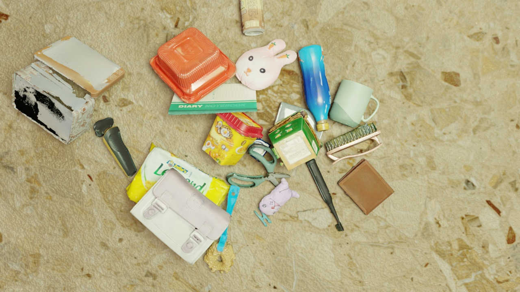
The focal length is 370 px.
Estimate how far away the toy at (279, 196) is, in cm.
99.2
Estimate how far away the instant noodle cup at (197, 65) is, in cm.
91.4
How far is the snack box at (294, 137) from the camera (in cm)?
92.1
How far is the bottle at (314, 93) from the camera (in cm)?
95.3
